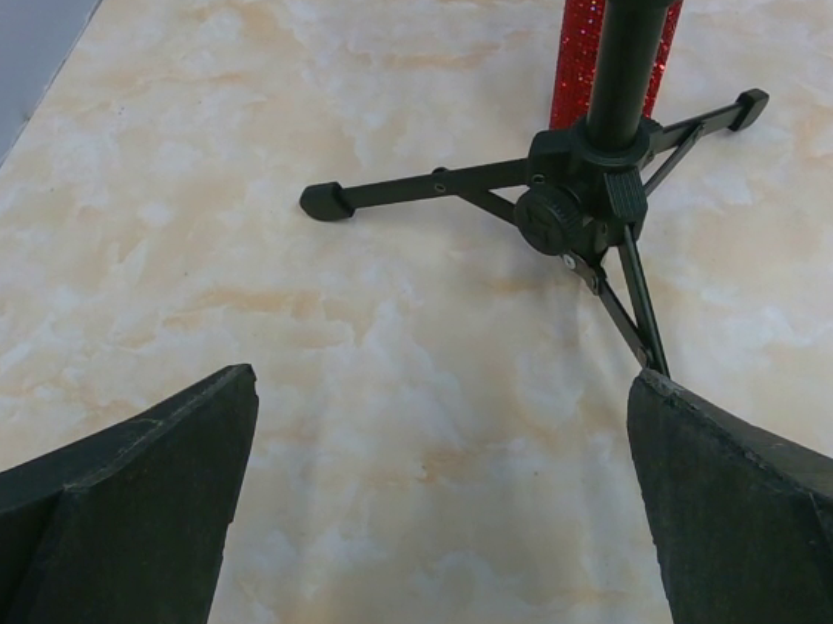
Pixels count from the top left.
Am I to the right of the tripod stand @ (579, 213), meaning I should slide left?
No
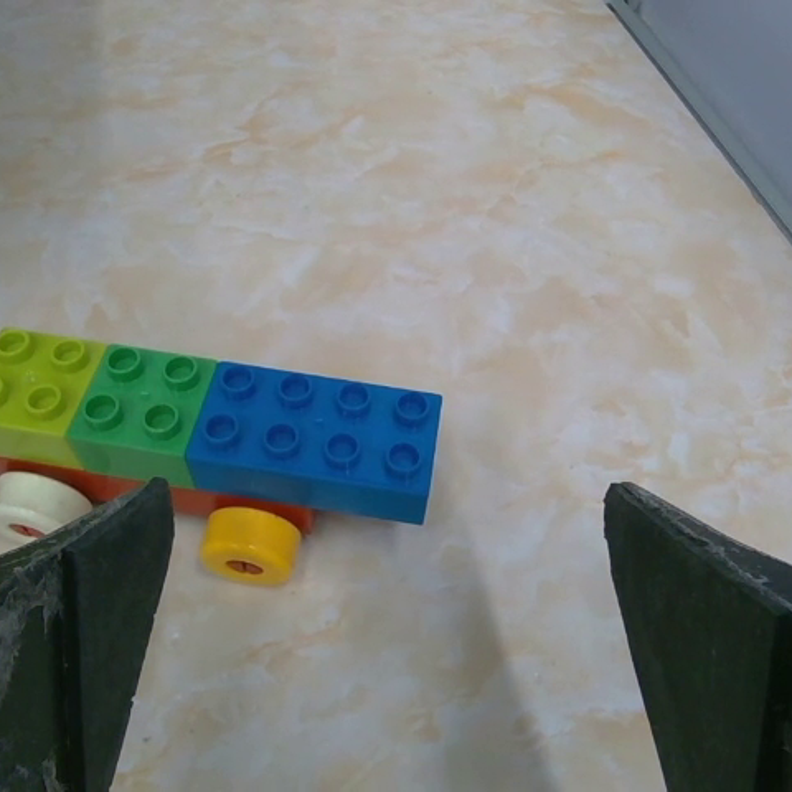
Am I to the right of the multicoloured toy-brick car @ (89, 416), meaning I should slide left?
Yes
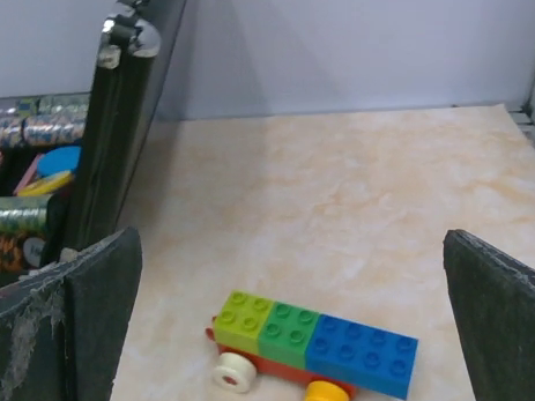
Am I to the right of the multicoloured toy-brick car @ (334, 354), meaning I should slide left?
No
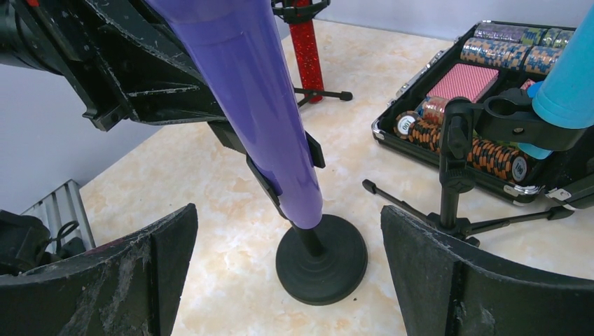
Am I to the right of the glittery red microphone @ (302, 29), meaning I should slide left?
No
